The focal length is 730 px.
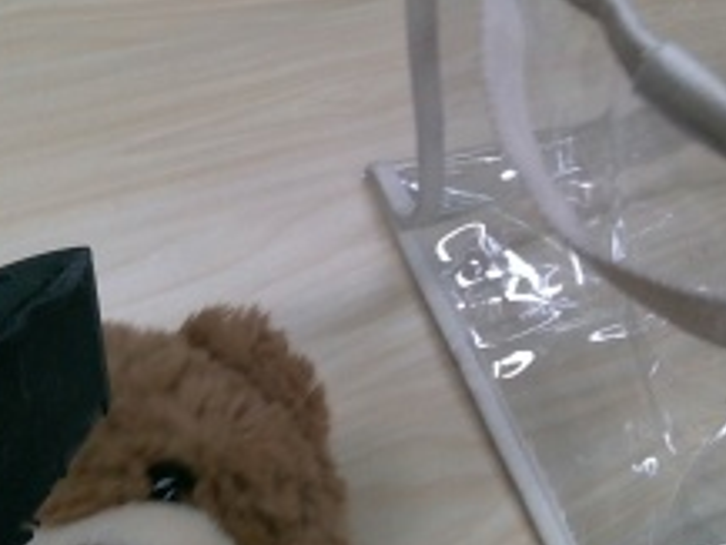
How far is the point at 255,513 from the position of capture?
0.691 ft

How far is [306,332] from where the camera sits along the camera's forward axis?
289 mm

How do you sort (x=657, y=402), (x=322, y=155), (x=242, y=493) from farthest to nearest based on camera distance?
(x=322, y=155)
(x=657, y=402)
(x=242, y=493)

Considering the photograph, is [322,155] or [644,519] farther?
[322,155]

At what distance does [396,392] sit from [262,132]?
134mm

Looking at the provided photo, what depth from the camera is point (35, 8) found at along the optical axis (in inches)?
13.80

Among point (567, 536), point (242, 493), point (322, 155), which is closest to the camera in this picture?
point (242, 493)

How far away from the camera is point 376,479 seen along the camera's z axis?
26.6 cm

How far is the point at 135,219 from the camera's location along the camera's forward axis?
0.30 m

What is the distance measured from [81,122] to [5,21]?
2.88 inches

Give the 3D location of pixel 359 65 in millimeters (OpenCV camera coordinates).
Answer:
(-1, -103, 356)

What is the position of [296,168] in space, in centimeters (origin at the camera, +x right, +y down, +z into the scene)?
(-3.0, -4.6, 32.4)

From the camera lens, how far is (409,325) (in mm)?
295

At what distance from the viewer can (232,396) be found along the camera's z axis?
22.3 cm

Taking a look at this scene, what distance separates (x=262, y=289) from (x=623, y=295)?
0.15 m

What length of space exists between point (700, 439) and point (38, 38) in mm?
342

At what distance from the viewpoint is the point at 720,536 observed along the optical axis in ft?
0.89

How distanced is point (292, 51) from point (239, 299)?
137mm

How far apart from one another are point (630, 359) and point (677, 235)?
2.57 inches

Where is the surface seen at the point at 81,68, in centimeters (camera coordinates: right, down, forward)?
(-13.0, -9.5, 33.6)

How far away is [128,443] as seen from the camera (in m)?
0.21

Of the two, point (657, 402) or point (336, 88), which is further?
point (336, 88)

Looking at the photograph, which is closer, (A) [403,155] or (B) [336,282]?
(B) [336,282]
